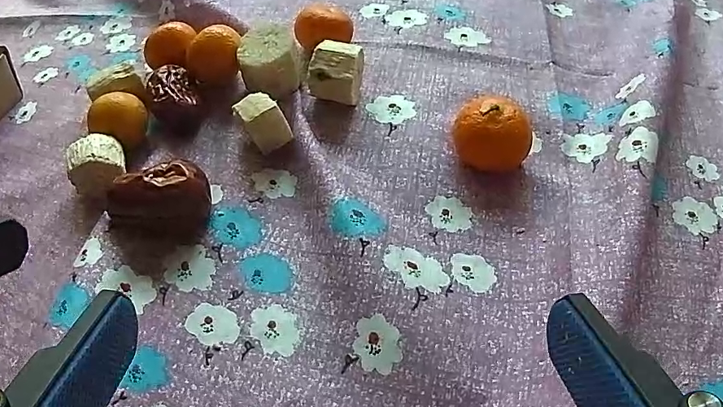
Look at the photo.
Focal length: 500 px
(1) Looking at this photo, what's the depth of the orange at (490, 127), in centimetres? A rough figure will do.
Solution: 21 cm
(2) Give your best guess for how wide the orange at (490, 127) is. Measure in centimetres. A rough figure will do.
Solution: 4 cm
